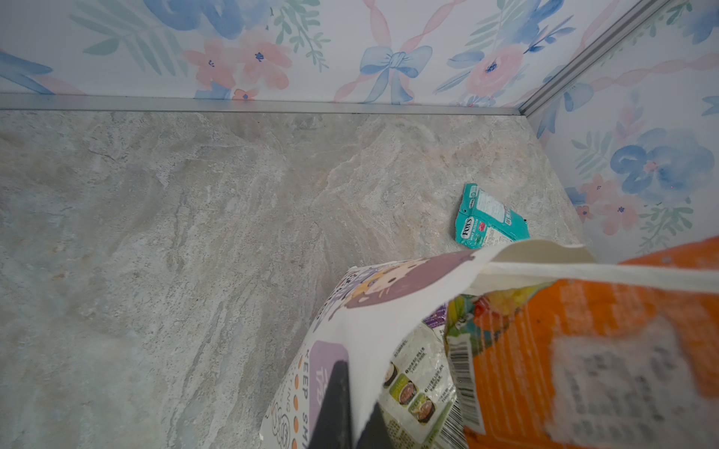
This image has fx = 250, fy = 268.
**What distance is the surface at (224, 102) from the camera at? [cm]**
39.8 cm

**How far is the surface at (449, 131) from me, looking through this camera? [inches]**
22.7 in

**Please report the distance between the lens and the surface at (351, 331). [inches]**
3.7 in

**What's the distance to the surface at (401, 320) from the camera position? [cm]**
7.7 cm

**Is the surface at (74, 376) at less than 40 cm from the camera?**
Yes

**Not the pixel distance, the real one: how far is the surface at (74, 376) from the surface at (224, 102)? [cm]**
36.1 cm

